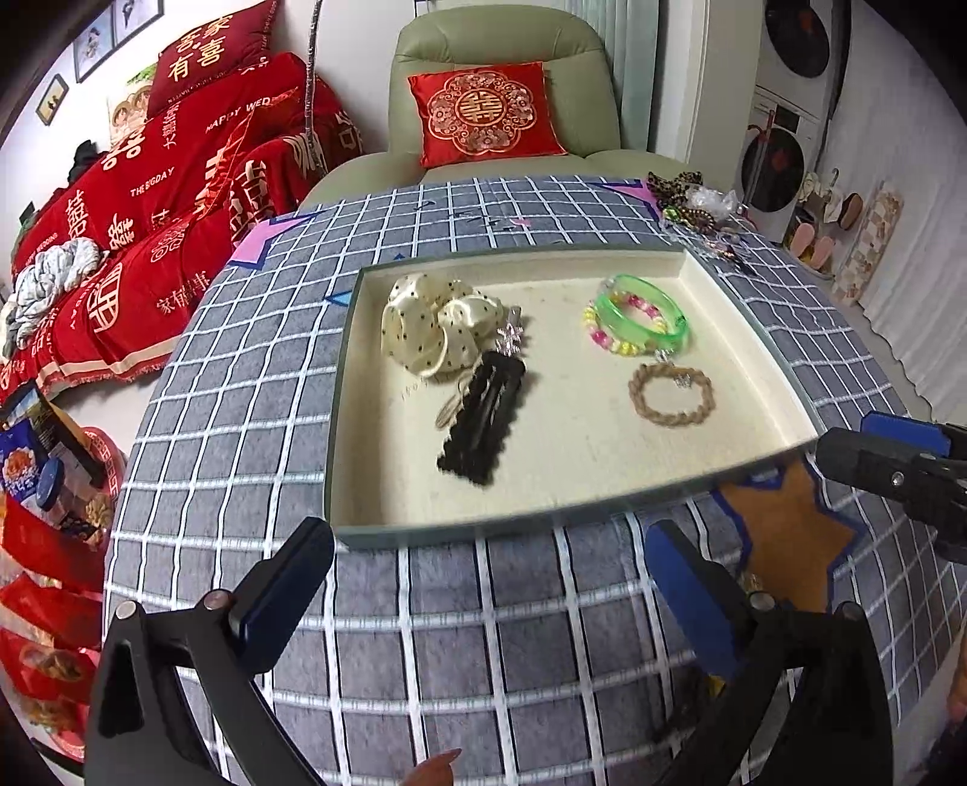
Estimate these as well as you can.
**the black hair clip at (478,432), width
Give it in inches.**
1.1 in.

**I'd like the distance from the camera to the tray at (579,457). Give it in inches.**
8.0 in.

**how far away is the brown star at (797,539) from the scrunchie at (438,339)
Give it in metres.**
0.260 m.

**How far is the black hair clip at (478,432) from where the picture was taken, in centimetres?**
20.2 cm.

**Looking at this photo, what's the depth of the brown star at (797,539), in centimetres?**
16.2 cm.

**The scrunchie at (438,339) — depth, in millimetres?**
219 mm.

